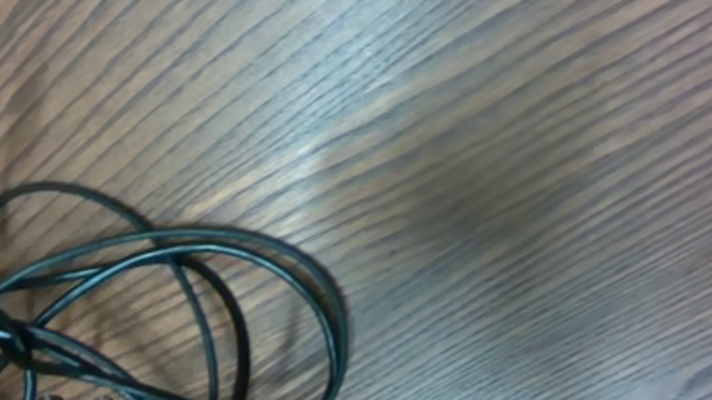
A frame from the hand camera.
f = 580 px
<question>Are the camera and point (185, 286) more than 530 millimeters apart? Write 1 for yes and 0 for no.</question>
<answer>0</answer>
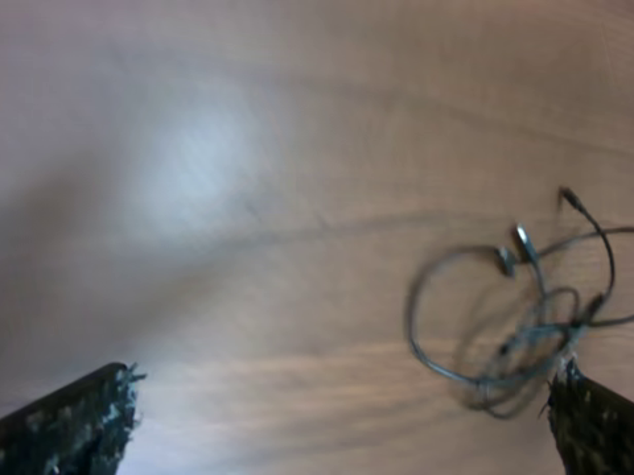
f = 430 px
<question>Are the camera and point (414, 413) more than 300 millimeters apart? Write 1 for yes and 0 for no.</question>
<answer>1</answer>
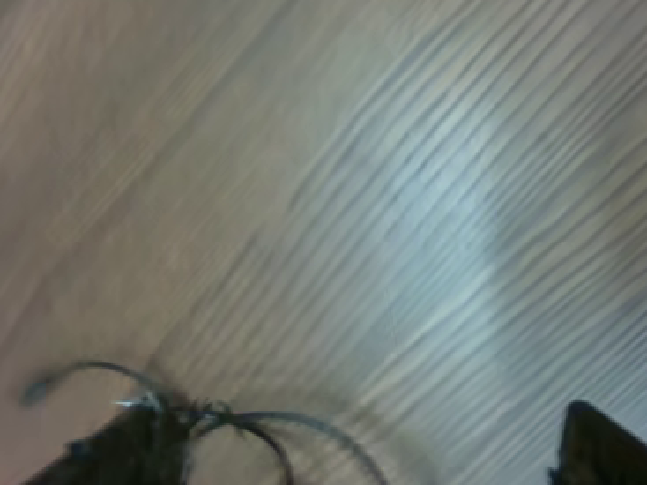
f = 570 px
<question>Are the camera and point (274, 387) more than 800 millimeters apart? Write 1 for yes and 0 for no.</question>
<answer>0</answer>
